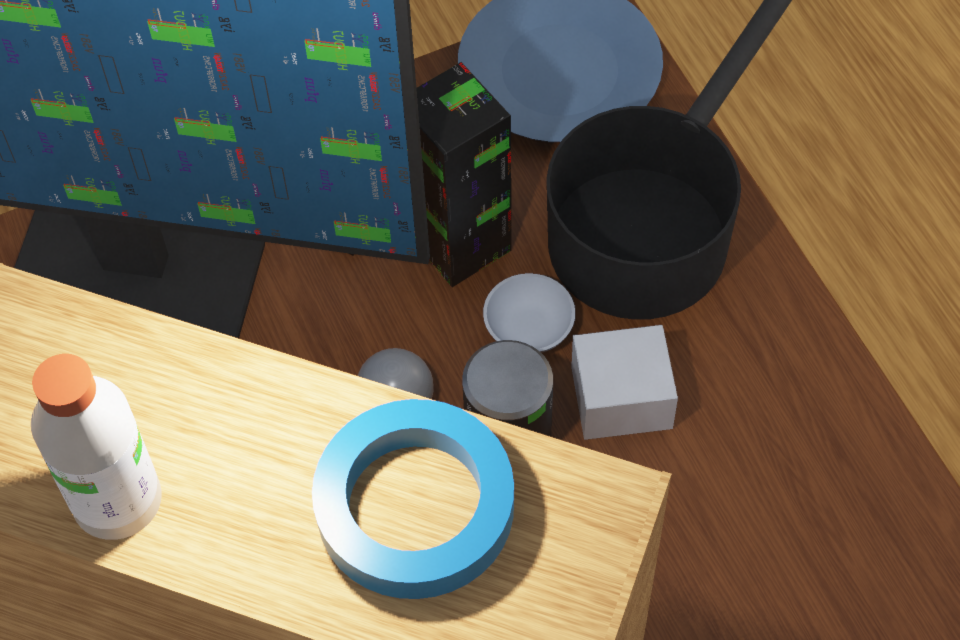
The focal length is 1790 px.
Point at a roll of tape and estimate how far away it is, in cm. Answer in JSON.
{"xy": [385, 438], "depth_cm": 102.5}
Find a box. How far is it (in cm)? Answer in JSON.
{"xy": [623, 382], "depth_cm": 150.4}
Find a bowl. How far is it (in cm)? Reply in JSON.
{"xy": [529, 311], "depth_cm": 160.4}
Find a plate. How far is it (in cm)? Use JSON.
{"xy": [562, 60], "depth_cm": 174.8}
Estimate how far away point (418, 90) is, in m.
1.478
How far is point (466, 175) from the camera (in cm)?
149.1
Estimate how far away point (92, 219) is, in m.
1.554
